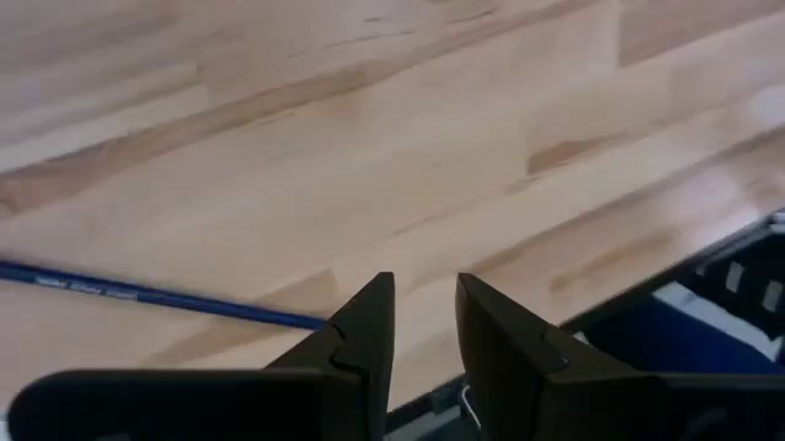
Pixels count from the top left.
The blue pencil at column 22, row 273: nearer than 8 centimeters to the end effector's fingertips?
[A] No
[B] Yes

[A]

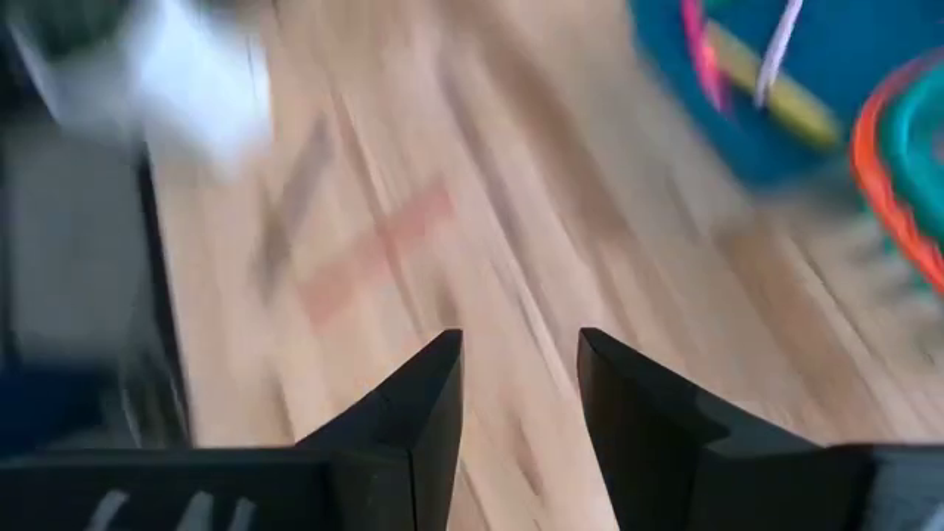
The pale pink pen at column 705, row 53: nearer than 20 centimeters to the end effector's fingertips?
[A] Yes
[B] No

[B]

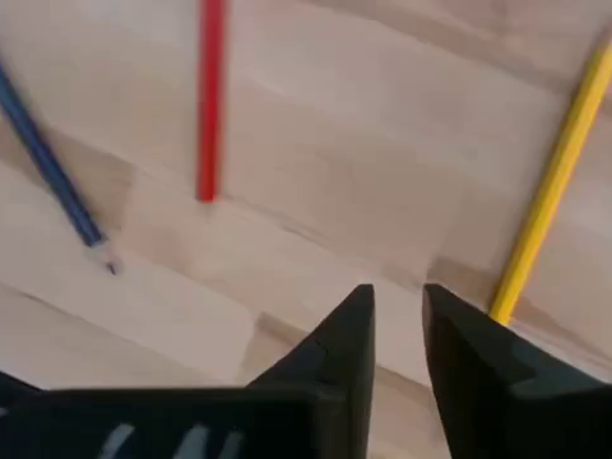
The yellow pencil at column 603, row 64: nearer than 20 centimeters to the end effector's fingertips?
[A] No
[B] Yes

[B]

